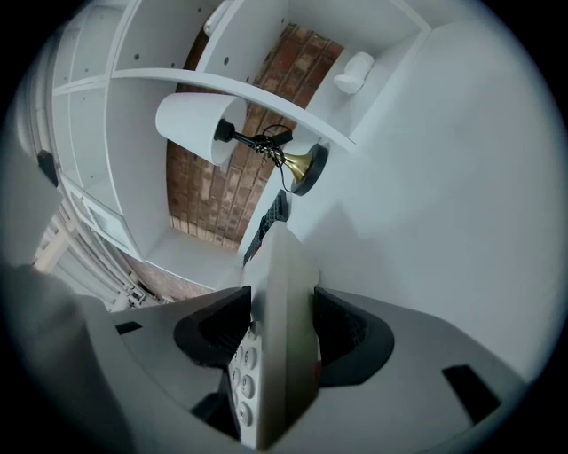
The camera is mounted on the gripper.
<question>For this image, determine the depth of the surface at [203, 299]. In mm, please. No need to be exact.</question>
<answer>63 millimeters</answer>
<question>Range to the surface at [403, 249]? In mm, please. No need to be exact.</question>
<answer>81 millimeters</answer>
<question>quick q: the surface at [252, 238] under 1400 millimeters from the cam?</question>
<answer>Yes</answer>
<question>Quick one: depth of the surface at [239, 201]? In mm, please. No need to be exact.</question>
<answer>610 millimeters</answer>
